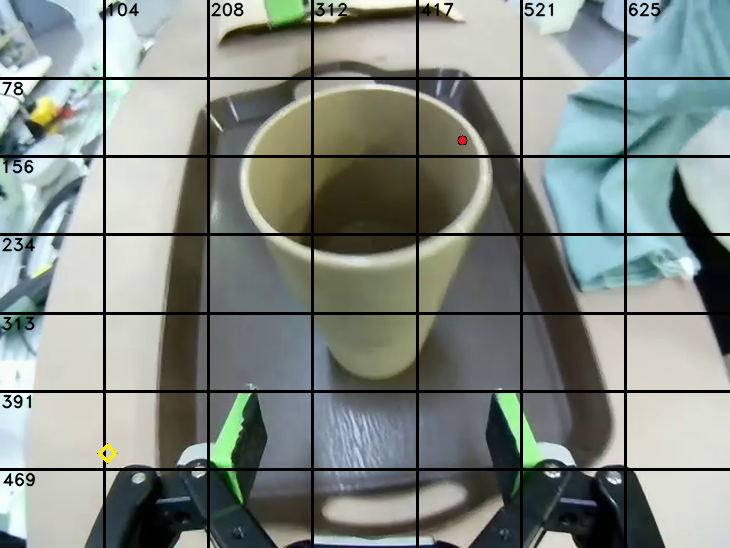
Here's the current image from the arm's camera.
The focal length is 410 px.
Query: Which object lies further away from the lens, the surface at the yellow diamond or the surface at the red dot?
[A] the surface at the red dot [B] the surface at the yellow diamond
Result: B
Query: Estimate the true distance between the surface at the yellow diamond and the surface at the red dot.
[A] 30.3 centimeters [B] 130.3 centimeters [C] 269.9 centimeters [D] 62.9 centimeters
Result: A
